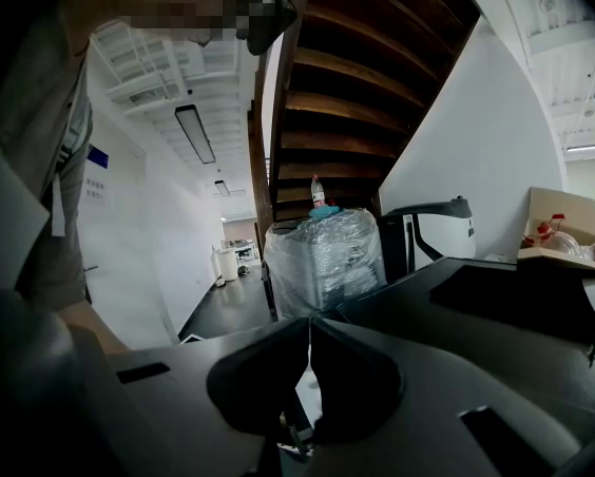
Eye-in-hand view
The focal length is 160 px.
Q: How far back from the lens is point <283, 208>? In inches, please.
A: ~67.9 inches
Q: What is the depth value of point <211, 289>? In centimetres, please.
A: ~330.7 centimetres
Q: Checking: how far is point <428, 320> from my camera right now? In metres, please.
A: ~0.204 metres
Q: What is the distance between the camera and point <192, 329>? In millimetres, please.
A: ~1704 millimetres
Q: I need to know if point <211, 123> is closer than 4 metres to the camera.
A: yes
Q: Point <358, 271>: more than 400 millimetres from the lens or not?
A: yes
